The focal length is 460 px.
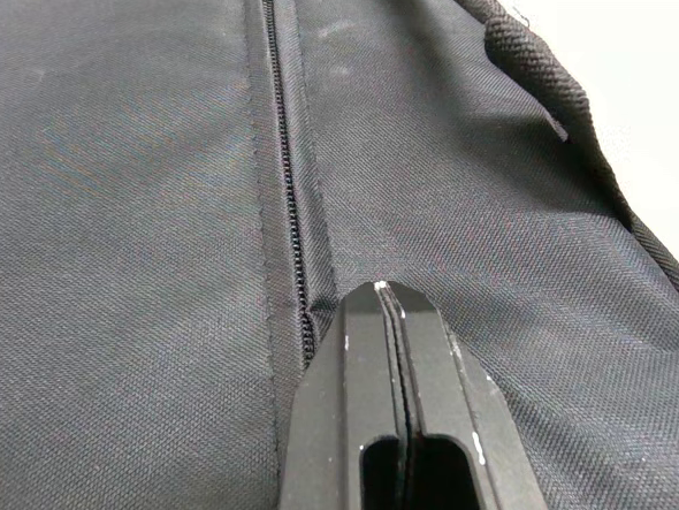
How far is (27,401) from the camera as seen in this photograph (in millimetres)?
91

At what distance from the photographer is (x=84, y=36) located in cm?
16.9

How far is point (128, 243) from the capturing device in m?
0.112

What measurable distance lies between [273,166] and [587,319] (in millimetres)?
85

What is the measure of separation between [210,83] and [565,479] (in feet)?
0.461

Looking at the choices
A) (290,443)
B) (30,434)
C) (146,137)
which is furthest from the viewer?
(146,137)

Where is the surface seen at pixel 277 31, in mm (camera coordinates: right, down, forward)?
(-21, -77, 154)

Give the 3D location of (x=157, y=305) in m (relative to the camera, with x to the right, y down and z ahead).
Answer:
(-0.041, 0.011, 0.101)

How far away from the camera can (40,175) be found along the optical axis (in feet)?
0.419

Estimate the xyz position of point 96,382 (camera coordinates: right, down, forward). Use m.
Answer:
(-0.050, 0.026, 0.092)

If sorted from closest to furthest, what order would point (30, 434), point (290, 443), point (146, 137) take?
point (290, 443)
point (30, 434)
point (146, 137)

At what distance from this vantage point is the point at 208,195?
11.9 centimetres

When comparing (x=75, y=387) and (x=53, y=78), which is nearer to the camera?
(x=75, y=387)

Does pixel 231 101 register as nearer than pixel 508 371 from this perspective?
No

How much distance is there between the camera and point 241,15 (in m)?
0.163

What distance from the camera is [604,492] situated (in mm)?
76

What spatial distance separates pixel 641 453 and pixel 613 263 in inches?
1.67

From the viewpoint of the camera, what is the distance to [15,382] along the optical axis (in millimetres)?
94

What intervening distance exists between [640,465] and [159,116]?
0.471ft

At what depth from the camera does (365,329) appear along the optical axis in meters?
0.073

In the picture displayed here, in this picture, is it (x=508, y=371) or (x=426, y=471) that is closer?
(x=426, y=471)

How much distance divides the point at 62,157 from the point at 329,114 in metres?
0.079

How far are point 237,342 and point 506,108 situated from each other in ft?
0.315
